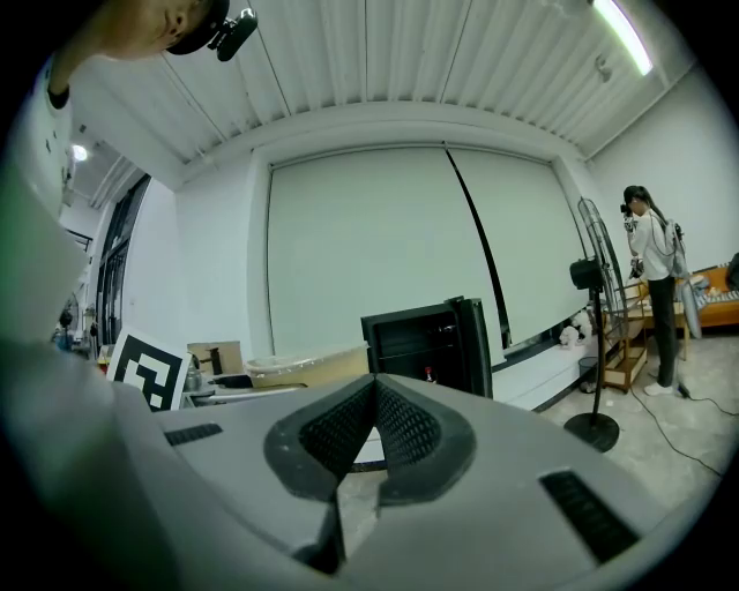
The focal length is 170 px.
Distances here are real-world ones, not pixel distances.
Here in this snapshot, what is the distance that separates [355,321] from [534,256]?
1.667 m

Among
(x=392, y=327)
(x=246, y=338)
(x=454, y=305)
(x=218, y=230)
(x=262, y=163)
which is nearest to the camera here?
(x=454, y=305)

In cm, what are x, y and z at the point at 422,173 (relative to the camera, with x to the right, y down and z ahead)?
(43.5, -104.9, 136.6)

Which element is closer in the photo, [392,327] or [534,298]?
[392,327]

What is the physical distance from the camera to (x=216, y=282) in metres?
1.021

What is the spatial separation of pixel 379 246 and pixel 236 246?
1.064 metres

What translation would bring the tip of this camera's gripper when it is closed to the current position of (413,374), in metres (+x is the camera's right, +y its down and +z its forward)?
(0.196, 0.340, 0.651)

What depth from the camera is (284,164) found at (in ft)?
4.577

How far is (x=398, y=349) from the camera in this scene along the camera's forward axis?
2.367 feet

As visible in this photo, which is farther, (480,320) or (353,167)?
(353,167)

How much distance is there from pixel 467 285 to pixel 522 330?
616mm

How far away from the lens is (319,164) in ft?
4.601

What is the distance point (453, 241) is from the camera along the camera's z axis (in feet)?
4.149

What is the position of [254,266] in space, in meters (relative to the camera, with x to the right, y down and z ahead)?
(-0.869, -0.179, 1.125)

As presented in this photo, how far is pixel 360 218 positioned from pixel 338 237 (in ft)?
0.744

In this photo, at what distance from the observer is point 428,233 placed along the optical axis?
4.185ft

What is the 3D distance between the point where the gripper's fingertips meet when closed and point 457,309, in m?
0.602

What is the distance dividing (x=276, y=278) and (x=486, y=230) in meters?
1.747

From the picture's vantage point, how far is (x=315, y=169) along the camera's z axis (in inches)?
54.88

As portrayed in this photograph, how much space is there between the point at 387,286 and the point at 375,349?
0.651 meters

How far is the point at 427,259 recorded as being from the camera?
1246 mm

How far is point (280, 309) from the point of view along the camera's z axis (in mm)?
1209

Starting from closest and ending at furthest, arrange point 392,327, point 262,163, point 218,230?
point 392,327
point 218,230
point 262,163

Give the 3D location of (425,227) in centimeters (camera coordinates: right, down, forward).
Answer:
(40.4, -48.7, 128.3)

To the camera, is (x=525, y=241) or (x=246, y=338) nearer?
(x=246, y=338)

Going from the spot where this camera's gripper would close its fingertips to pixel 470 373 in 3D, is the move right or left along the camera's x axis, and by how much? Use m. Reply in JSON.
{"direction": "right", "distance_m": 0.355}

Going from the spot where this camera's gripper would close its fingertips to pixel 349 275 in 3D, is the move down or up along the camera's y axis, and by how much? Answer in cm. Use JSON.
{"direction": "up", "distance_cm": 16.2}
